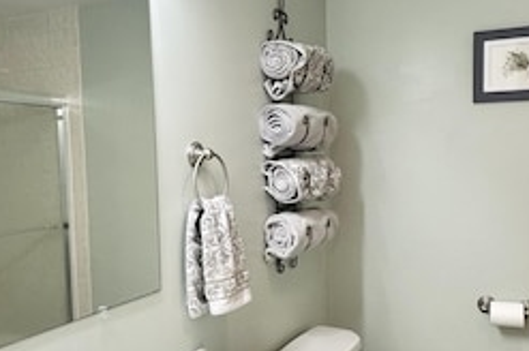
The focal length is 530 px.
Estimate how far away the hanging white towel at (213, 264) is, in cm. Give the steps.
Edge pixels: (206, 196), (221, 315)
Physical size ≈ 31.9 cm
Size in the image = √((221 − 206)² + (315 − 196)²) = 120 px
Depth = focal length × physical size ÷ size in the image = 530 × 31.9 ÷ 120 = 140.9 cm
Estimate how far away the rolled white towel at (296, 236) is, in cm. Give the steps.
Edge pixels: (263, 231), (336, 231)
Physical size ≈ 24.2 cm
Size in the image = 336 − 263 = 73 px
Depth = focal length × physical size ÷ size in the image = 530 × 24.2 ÷ 73 = 175.7 cm
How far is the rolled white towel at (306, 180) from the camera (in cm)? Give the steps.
Edge pixels: (263, 182), (341, 176)
Physical size ≈ 26.1 cm
Size in the image = √((341 − 263)² + (182 − 176)²) = 78 px
Depth = focal length × physical size ÷ size in the image = 530 × 26.1 ÷ 78 = 177.3 cm
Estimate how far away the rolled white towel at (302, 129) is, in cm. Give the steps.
Edge pixels: (258, 131), (337, 123)
Physical size ≈ 26.0 cm
Size in the image = √((337 − 258)² + (131 − 123)²) = 79 px
Depth = focal length × physical size ÷ size in the image = 530 × 26.0 ÷ 79 = 174.4 cm
